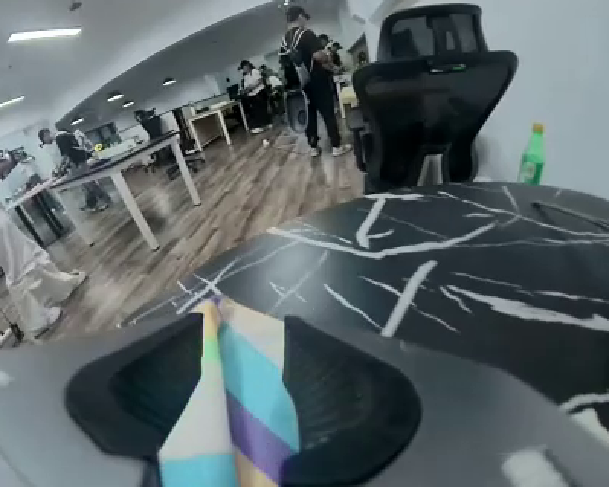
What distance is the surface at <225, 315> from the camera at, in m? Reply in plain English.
In this image, the depth of the surface at <225, 315> is roughly 0.21 meters.
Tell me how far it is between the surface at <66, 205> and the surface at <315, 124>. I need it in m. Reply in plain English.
From the surface at <66, 205> to the surface at <315, 124> it is 2.85 meters.
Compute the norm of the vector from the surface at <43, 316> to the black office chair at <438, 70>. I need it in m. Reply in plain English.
The 3D distance between the surface at <43, 316> and the black office chair at <438, 70> comes to 2.47 meters.
